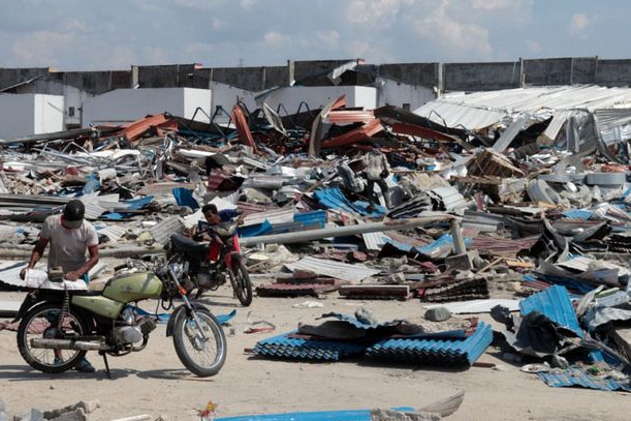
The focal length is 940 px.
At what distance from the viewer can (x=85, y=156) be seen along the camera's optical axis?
2864 cm

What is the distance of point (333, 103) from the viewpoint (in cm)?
2978

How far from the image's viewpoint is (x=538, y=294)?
32.9ft

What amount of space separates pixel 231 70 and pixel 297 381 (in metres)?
34.6

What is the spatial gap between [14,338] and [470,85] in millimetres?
31873

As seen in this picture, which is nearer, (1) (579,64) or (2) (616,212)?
(2) (616,212)

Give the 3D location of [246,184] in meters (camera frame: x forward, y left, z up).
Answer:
(19.81, 1.45, 0.54)

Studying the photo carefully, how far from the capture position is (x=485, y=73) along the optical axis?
38.8 metres

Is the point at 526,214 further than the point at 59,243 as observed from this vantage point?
Yes

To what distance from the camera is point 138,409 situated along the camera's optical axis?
6387mm

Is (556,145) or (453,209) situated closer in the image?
(453,209)

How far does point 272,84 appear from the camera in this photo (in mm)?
40625

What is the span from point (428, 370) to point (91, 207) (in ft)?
36.9

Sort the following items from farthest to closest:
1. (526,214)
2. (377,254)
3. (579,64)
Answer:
(579,64) > (526,214) > (377,254)

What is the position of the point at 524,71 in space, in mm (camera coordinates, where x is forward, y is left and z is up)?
(38531, -8465, 5616)

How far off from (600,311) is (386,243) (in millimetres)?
5331

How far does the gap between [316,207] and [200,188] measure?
12.8ft

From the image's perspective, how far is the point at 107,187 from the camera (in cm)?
2108

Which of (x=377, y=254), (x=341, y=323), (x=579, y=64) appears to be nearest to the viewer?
(x=341, y=323)

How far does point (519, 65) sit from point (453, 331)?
103 feet

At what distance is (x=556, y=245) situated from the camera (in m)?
13.9

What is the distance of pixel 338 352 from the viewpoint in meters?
8.37

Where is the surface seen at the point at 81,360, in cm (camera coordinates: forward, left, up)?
(752, 188, -120)
